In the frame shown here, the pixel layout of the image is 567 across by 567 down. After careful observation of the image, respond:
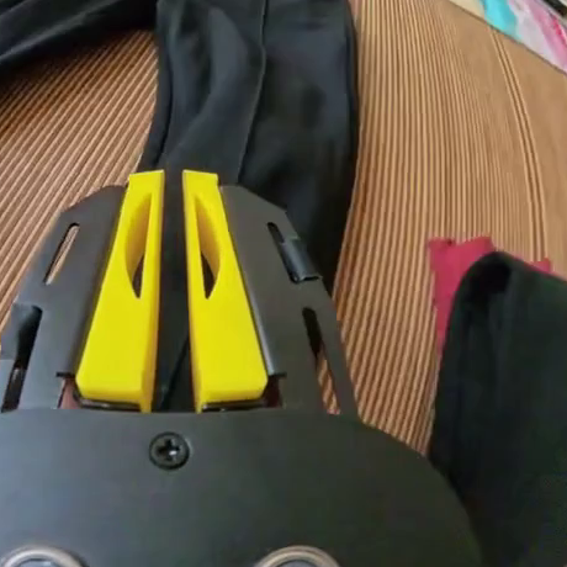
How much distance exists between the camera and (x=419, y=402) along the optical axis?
27.9 centimetres

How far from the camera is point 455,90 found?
0.379 meters

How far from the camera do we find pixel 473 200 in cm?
34.3

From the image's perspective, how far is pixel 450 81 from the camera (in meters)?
0.382

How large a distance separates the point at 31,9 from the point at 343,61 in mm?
344

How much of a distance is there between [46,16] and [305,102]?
28.5 cm

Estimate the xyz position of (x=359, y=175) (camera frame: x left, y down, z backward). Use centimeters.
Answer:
(-7.1, -9.2, -30.4)

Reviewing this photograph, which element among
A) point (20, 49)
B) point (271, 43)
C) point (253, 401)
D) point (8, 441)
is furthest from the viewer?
point (271, 43)

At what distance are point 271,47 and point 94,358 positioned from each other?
1.103 feet

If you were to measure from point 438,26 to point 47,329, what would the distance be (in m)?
0.592

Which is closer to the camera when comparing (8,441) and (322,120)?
(8,441)

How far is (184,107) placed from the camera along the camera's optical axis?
0.244m

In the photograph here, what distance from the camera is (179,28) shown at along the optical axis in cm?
25.5

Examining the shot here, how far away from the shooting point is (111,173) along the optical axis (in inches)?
9.01

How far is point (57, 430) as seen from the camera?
0.153ft

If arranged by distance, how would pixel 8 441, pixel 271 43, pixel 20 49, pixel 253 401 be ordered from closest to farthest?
1. pixel 8 441
2. pixel 253 401
3. pixel 20 49
4. pixel 271 43

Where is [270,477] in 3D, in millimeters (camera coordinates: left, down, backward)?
(0, 31, -53)

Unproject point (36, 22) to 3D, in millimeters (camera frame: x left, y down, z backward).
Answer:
(237, -255, -212)

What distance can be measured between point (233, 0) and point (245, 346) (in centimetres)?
38.4

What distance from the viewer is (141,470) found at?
0.048m

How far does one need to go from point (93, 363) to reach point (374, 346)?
0.788ft

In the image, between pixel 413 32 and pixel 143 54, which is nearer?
pixel 143 54

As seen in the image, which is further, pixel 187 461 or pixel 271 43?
pixel 271 43
